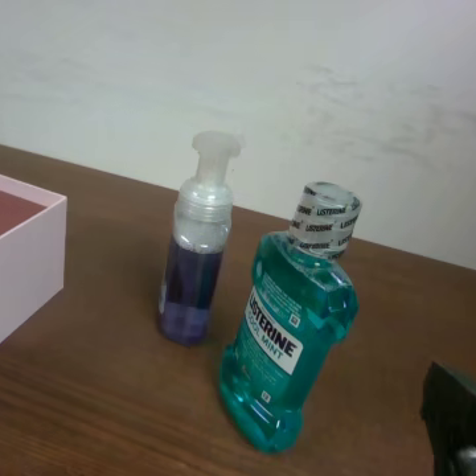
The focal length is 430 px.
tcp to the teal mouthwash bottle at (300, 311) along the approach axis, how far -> I'd say 5 inches.
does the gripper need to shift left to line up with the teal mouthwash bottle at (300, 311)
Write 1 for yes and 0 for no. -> 0
